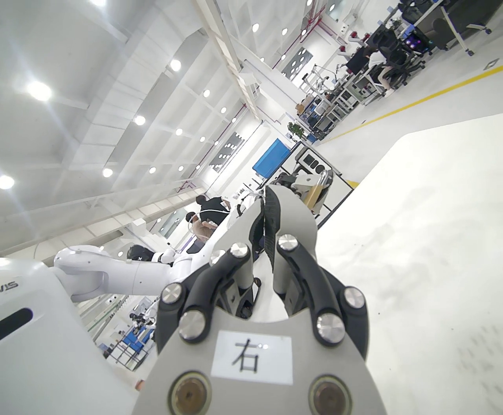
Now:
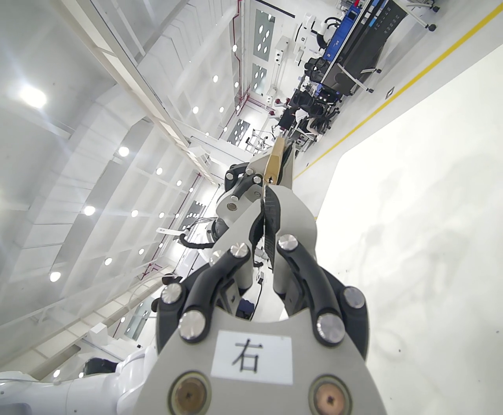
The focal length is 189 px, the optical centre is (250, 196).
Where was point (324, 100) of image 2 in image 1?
[411, 46]
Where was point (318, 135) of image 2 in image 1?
[389, 89]
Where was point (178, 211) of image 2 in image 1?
[218, 138]
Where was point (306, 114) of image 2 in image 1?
[383, 60]
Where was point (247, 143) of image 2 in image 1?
[304, 80]
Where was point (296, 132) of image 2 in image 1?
[364, 79]
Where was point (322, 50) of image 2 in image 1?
out of view
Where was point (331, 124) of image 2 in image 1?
[409, 80]
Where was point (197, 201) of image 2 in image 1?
[237, 133]
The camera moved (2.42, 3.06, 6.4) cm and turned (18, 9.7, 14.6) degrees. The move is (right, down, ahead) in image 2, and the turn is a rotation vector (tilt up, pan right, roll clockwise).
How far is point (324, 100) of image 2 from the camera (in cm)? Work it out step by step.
In image 1: (411, 46)
Lens distortion: too large to triangulate
Depth ≈ 422.5 cm
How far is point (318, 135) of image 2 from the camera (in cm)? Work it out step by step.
In image 1: (389, 89)
Lens distortion: too large to triangulate
Depth ≈ 444.5 cm
